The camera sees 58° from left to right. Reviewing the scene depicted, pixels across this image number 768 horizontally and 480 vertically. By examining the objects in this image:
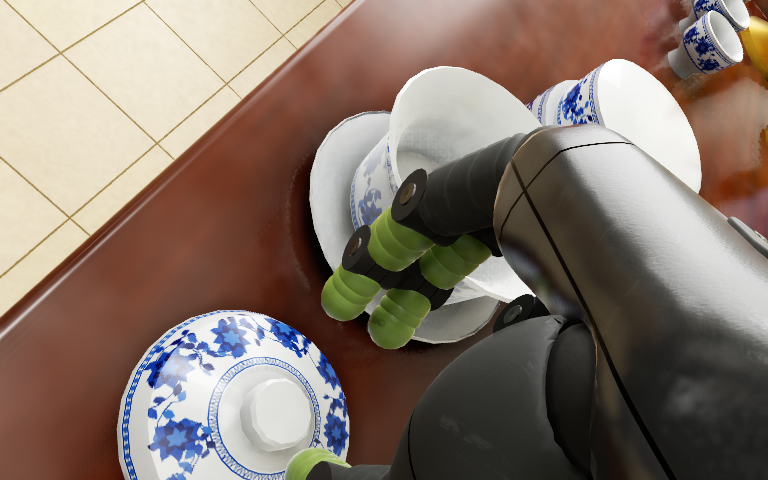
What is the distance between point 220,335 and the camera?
0.232 metres

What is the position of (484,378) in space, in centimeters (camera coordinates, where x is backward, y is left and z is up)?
(-10.2, -1.5, -2.0)

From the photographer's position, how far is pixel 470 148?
320mm

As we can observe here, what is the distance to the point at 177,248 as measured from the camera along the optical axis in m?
0.250

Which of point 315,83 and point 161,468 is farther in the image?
point 315,83

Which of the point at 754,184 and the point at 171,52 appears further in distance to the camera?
the point at 171,52

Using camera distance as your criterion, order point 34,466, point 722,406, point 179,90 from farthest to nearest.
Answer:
point 179,90
point 34,466
point 722,406

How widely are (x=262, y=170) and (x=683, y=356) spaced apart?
8.88 inches

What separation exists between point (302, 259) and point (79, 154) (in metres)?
1.478

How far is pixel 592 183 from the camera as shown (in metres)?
0.114

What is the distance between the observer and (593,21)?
0.510 m

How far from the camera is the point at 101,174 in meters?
1.599

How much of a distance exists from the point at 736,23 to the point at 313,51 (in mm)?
411

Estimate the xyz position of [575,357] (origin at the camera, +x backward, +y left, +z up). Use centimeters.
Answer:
(-9.6, -2.6, -1.6)

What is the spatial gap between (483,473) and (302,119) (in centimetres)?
23.1

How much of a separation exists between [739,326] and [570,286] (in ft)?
0.093

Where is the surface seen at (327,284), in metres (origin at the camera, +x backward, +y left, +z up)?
(-0.202, 0.016, -0.013)

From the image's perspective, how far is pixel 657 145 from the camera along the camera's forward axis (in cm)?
35.4

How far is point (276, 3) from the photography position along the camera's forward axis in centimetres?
213.1

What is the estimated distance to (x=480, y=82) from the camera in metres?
0.299

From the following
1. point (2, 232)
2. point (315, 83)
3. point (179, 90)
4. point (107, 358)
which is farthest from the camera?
point (179, 90)

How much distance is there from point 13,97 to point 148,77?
13.05 inches

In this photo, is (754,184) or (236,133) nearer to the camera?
(236,133)
